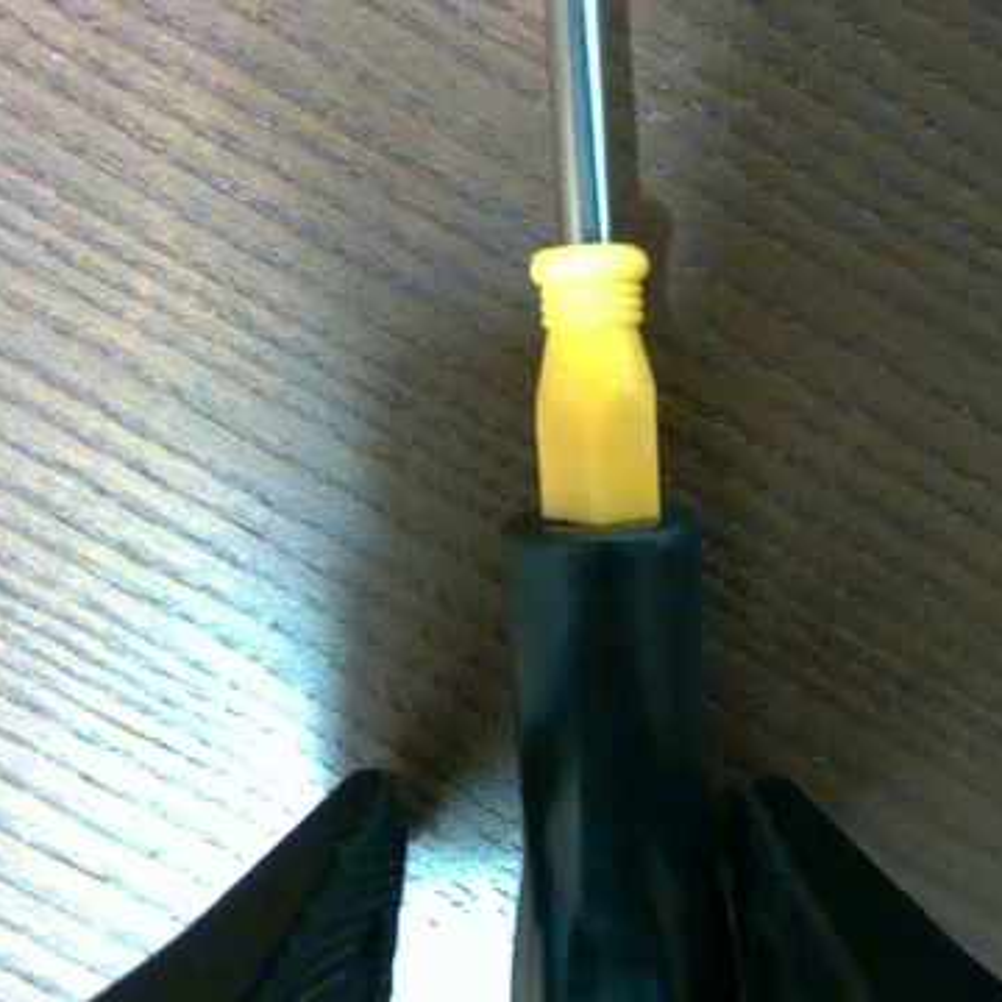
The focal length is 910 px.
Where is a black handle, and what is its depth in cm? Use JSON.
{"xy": [619, 905], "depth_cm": 7.9}
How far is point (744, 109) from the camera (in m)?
0.084
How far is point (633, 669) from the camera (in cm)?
7.7
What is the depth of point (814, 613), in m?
0.091
